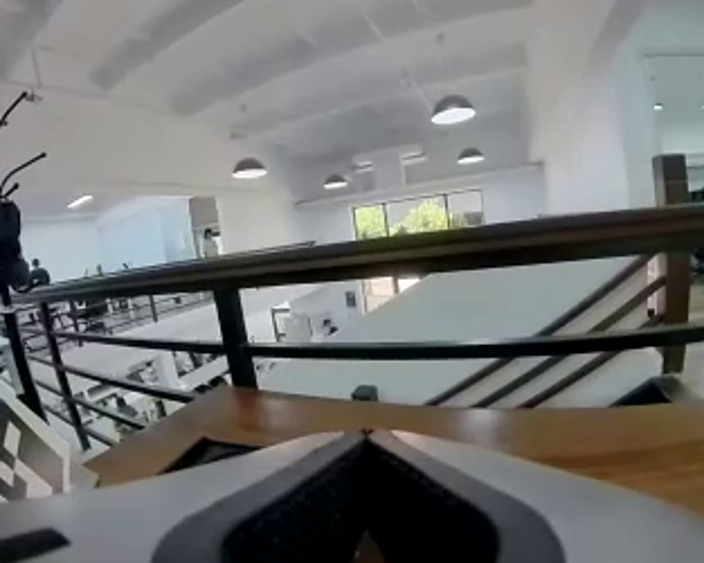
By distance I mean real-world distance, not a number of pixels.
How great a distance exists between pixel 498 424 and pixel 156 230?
248.97 inches

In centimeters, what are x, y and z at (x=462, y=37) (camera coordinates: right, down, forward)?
(152.0, -341.4, 395.6)

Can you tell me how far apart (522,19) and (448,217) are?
3508 mm

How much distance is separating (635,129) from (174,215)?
21.441 feet

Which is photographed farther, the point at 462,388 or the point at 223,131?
the point at 223,131

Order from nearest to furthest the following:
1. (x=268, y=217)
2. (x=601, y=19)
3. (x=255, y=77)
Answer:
1. (x=601, y=19)
2. (x=255, y=77)
3. (x=268, y=217)

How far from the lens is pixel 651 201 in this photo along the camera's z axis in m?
2.160

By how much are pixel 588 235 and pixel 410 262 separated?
32.8 centimetres

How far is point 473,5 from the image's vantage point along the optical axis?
131.40 inches

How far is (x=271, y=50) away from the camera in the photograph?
13.236 ft

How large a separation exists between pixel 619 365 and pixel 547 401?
0.505m

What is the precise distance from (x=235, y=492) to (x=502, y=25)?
17.701 ft

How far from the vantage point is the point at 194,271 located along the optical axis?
88.7 centimetres

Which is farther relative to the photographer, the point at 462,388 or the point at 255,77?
the point at 255,77

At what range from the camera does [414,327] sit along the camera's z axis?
224.3 cm

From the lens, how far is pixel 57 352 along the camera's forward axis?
1498 millimetres

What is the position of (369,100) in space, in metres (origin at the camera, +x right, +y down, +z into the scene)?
(0.301, -3.210, 5.543)

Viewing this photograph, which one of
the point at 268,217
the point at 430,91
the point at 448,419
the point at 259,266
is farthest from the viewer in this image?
the point at 268,217

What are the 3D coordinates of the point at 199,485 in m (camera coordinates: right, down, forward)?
(-0.034, 0.045, 0.065)

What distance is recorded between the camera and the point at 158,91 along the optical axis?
4.390 m

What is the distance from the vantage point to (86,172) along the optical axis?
4.270m

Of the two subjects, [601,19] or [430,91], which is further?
[430,91]

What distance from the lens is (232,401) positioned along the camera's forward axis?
691mm
